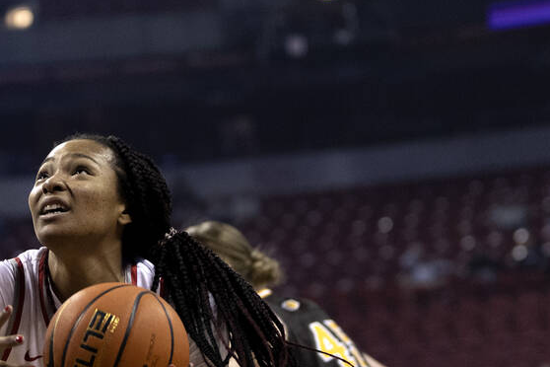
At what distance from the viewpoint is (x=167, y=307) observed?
235cm

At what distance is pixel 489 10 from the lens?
18.8 meters

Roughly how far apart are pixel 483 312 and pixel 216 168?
20.2 feet

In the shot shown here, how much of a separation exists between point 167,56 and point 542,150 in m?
6.75

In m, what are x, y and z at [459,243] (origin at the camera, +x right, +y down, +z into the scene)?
(2.94, 0.95, 17.81)

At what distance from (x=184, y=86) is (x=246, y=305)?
17191 mm

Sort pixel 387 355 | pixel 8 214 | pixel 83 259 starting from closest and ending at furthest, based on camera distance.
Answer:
pixel 83 259
pixel 387 355
pixel 8 214

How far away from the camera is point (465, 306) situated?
1584 cm

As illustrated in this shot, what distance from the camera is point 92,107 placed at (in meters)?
19.8

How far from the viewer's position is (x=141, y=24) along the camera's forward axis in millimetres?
19721

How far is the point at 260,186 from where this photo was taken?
1973 centimetres

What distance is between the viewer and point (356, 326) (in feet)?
52.2

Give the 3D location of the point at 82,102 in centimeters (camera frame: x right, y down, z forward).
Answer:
(-351, -148, 1963)

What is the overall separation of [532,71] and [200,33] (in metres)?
6.00

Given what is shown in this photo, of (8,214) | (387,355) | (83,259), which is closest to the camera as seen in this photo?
(83,259)

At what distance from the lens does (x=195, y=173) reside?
19779mm

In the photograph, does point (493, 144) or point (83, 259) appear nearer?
point (83, 259)

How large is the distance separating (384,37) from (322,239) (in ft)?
11.9

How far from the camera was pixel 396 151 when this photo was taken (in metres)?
19.8

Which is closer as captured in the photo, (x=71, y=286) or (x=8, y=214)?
(x=71, y=286)

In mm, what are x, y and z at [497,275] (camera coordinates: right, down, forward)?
(3265, 1361, 16491)

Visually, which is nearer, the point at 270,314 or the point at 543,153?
the point at 270,314

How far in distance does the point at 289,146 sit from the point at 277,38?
2.22 metres
